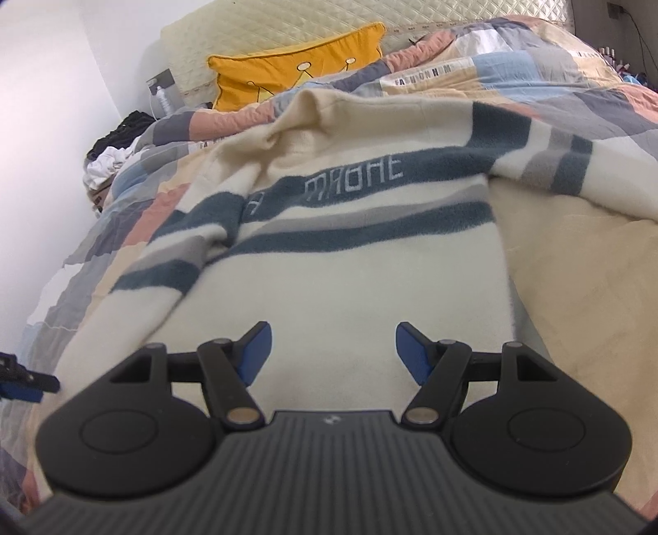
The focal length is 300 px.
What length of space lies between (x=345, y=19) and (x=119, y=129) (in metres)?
1.117

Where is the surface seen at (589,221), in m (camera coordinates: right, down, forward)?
(0.249, -0.031, 0.218)

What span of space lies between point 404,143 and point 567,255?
279 mm

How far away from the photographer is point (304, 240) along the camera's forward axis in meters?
0.294

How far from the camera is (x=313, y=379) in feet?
0.597

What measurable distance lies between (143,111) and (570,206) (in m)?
1.738

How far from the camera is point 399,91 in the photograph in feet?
2.097

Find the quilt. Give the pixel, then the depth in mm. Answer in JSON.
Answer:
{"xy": [535, 74], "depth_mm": 524}

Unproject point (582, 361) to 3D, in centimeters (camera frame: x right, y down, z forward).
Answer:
(16.0, 7.0, 13.9)

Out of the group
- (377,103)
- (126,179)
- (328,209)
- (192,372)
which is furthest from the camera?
(126,179)

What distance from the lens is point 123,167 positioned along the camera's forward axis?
76.4 cm

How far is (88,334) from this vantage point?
0.844ft

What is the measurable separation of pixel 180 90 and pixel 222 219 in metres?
1.144

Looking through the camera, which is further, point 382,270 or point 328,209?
point 328,209

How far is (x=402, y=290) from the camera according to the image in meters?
0.220

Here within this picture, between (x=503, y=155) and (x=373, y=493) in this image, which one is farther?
(x=503, y=155)

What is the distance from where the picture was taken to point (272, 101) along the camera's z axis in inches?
28.39

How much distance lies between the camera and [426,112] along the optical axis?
409 mm
